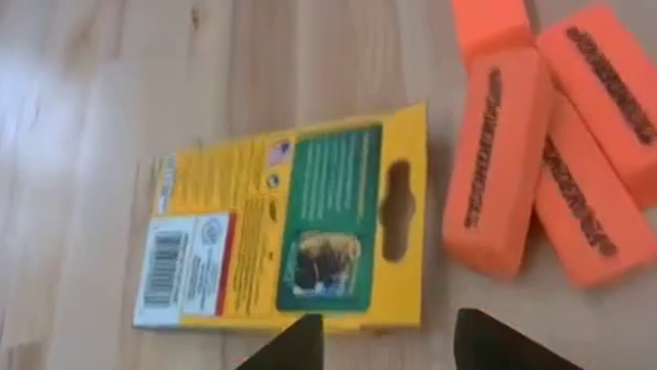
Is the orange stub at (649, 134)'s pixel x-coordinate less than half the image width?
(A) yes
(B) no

B

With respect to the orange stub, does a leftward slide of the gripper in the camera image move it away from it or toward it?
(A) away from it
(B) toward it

A

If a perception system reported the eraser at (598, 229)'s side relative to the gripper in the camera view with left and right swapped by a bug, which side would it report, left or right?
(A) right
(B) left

B

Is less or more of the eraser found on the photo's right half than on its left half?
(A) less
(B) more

B

